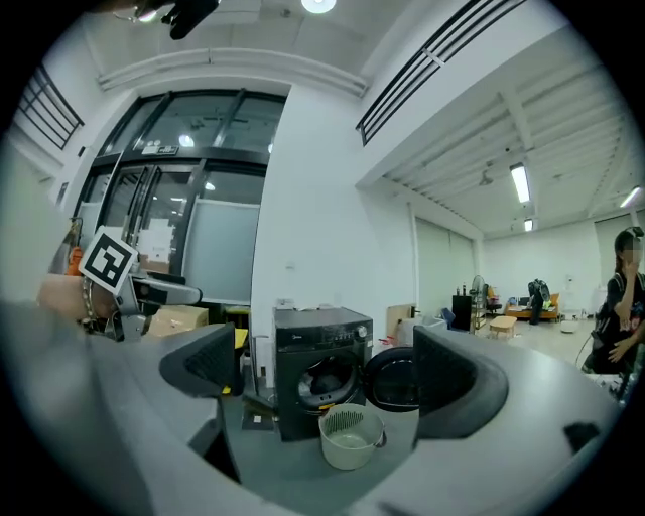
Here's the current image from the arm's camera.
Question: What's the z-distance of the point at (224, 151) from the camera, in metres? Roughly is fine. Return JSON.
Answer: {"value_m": 1.68}

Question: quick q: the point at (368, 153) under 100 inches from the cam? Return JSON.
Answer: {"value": true}

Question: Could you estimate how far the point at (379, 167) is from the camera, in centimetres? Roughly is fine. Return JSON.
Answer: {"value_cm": 166}

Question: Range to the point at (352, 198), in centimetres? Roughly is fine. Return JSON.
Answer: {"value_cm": 201}

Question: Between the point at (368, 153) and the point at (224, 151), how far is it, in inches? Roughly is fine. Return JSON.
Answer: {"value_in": 78}

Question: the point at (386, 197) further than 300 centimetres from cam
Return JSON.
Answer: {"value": false}

